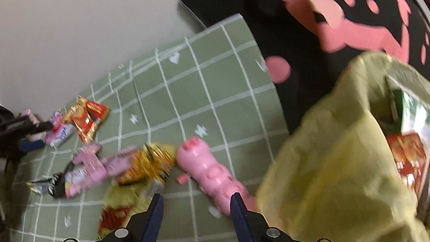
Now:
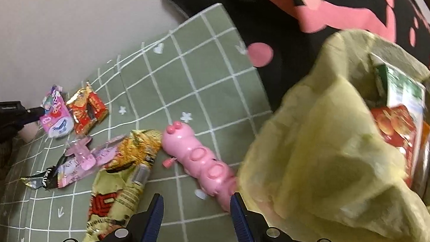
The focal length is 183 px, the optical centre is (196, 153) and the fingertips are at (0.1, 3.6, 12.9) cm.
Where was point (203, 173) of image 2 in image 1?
[219, 192]
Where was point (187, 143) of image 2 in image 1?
[203, 161]
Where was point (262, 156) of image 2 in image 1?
[280, 181]
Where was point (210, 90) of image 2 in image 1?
[226, 105]
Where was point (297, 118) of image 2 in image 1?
[317, 146]
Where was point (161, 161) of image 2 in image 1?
[174, 176]
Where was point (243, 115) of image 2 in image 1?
[259, 132]
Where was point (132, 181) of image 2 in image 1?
[145, 197]
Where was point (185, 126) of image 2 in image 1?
[202, 143]
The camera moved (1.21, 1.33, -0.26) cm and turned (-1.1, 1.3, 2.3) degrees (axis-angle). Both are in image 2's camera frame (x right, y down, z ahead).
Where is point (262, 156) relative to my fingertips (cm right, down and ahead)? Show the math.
In image 1: (280, 181)
Lens distortion: too large to triangulate
Depth ≈ 12.5 cm
Right of the camera ≈ 4.7 cm
Down from the camera ≈ 0.2 cm
Offset = (right, down, depth) - fingertips = (4.7, 0.2, 12.5) - (0.1, 3.6, 12.9) = (4.6, -3.4, -0.4) cm
Between the fingers? no
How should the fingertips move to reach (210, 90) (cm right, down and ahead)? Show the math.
In image 1: (226, 105)
Lens distortion: too large to triangulate
Depth ≈ 20.3 cm
Right of the camera ≈ 1.6 cm
Down from the camera ≈ -7.2 cm
Offset = (right, down, depth) - fingertips = (1.6, -7.2, 20.3) - (0.1, 3.6, 12.9) = (1.5, -10.8, 7.4) cm
Between the fingers? no
